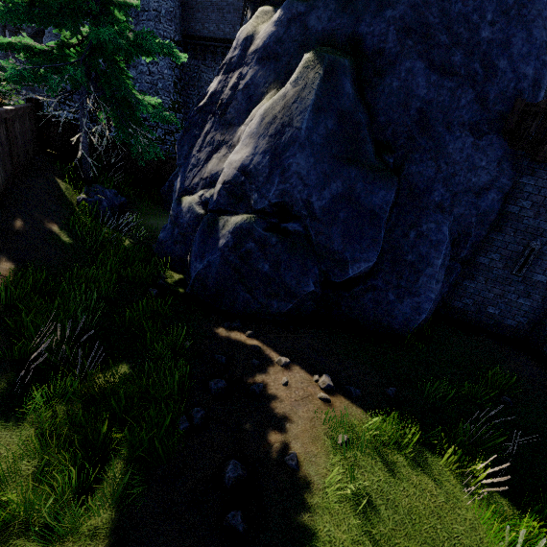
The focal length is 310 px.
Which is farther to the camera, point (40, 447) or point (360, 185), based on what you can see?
point (360, 185)

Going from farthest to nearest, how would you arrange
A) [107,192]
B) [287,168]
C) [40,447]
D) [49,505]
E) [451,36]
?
[107,192], [451,36], [287,168], [40,447], [49,505]

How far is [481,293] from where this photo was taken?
8960mm

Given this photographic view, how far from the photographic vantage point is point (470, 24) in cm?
739

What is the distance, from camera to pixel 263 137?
745 cm

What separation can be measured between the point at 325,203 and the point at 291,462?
16.9ft

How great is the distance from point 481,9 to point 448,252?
224 inches

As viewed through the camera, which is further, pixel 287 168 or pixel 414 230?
pixel 414 230

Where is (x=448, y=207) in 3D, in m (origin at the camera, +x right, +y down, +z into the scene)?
(4.38, -1.63, 7.64)

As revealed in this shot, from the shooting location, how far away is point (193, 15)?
22.0m

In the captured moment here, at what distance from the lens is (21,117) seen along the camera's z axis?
28.7ft

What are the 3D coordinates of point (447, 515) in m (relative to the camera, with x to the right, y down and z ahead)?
(2.31, 3.21, 3.89)

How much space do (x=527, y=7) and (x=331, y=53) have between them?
480 cm

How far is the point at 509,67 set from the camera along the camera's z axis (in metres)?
7.47

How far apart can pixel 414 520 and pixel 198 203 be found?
8138 mm

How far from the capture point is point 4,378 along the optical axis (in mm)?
4366

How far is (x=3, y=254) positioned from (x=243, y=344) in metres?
4.88

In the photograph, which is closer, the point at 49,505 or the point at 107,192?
the point at 49,505

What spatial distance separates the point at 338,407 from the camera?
520 cm

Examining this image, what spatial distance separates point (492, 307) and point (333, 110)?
7232 millimetres

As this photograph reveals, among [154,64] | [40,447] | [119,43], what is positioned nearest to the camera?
[40,447]

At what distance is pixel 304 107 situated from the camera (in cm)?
708

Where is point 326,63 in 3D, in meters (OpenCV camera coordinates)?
(1.22, -4.74, 7.15)
